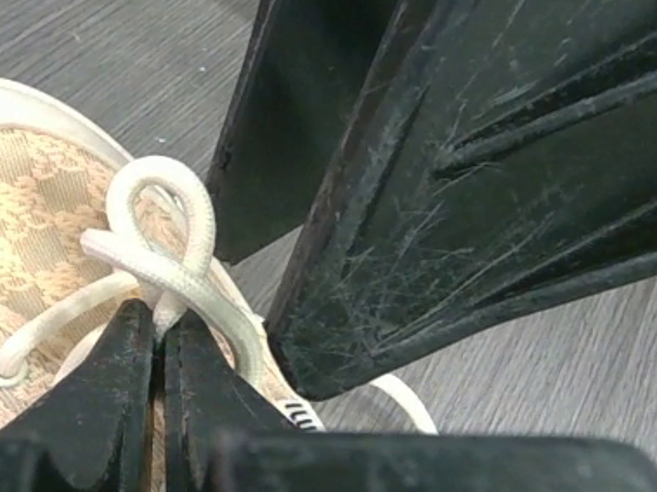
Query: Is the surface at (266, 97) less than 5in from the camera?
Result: no
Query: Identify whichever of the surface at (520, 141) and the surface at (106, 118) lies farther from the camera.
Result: the surface at (106, 118)
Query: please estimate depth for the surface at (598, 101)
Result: 4in
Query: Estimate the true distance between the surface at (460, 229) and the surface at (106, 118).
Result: 8in
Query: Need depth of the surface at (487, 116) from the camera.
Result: 4in
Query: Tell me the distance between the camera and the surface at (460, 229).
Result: 4in
